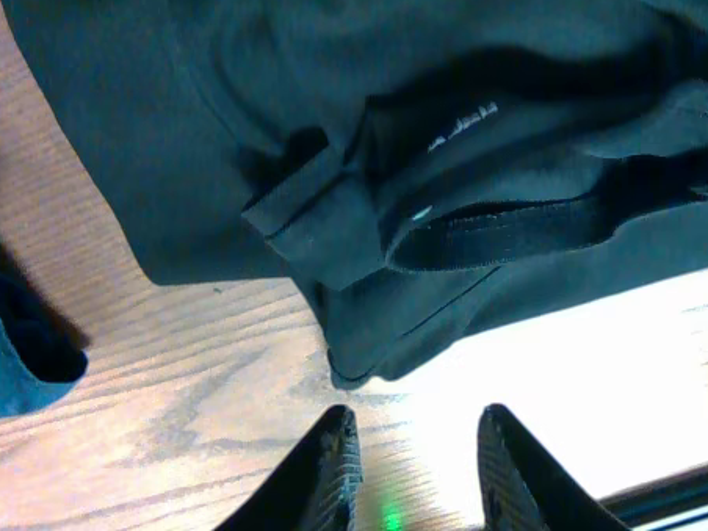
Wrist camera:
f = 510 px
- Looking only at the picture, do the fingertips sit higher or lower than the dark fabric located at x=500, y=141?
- lower
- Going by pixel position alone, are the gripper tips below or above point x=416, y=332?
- below
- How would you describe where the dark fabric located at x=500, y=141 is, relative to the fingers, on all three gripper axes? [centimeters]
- 3.1 centimetres to the right, 2.5 centimetres up, 11.7 centimetres forward
